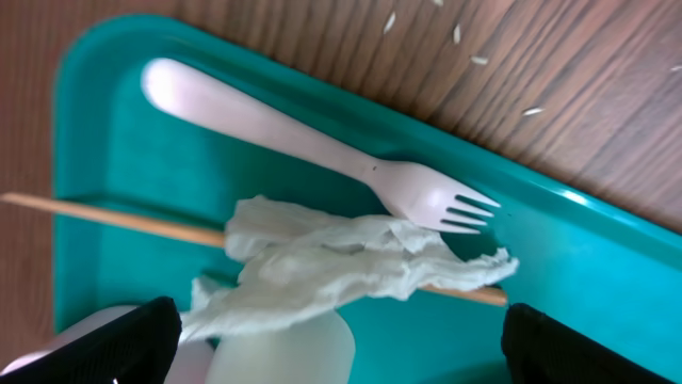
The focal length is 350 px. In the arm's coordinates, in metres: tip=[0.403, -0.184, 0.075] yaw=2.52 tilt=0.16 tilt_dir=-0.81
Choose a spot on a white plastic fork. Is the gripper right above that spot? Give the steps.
White plastic fork: pixel (416, 191)
Going straight down, the gripper lands at: (360, 220)
Gap right in the picture ≈ 0.021 m
Gap up in the picture ≈ 0.013 m
Picture right, in the arm's axes = (cos(yaw), sin(yaw)) = (cos(2.52), sin(2.52)) = (-0.813, 0.582)
Picture up, in the arm's axes = (-sin(yaw), cos(yaw)) = (-0.582, -0.813)
Move = gap right × picture right + gap up × picture up = 0.021 × (-0.813, 0.582) + 0.013 × (-0.582, -0.813) = (-0.025, 0.002) m
Goal = tip + move = (0.403, -0.184) + (-0.025, 0.002) = (0.378, -0.182) m
Distance to move = √((-0.025)² + 0.002²) = 0.025 m
Lined up (within 0.02 m)? 0.025 ≥ 0.02, so no
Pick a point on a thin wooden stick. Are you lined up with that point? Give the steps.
Thin wooden stick: pixel (488, 294)
Going straight down, the gripper lands at: (360, 220)
Gap right in the picture ≈ 0.062 m
Gap up in the picture ≈ -0.044 m
Picture right, in the arm's axes = (cos(yaw), sin(yaw)) = (cos(2.52), sin(2.52)) = (-0.813, 0.582)
Picture up, in the arm's axes = (-sin(yaw), cos(yaw)) = (-0.582, -0.813)
Move = gap right × picture right + gap up × picture up = 0.062 × (-0.813, 0.582) + (-0.044) × (-0.582, -0.813) = (-0.025, 0.072) m
Goal = tip + move = (0.403, -0.184) + (-0.025, 0.072) = (0.378, -0.112) m
Distance to move = √((-0.025)² + 0.072²) = 0.076 m
Lined up (within 0.02 m)? 0.076 ≥ 0.02, so no
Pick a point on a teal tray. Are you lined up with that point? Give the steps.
Teal tray: pixel (145, 164)
Going straight down, the gripper lands at: (360, 220)
Gap right in the picture ≈ -0.107 m
Gap up in the picture ≈ 0.013 m
Picture right, in the arm's axes = (cos(yaw), sin(yaw)) = (cos(2.52), sin(2.52)) = (-0.813, 0.582)
Picture up, in the arm's axes = (-sin(yaw), cos(yaw)) = (-0.582, -0.813)
Move = gap right × picture right + gap up × picture up = -0.107 × (-0.813, 0.582) + 0.013 × (-0.582, -0.813) = (0.079, -0.073) m
Goal = tip + move = (0.403, -0.184) + (0.079, -0.073) = (0.482, -0.257) m
Distance to move = √(0.079² + (-0.073)²) = 0.108 m
Lined up (within 0.02 m)? 0.108 ≥ 0.02, so no
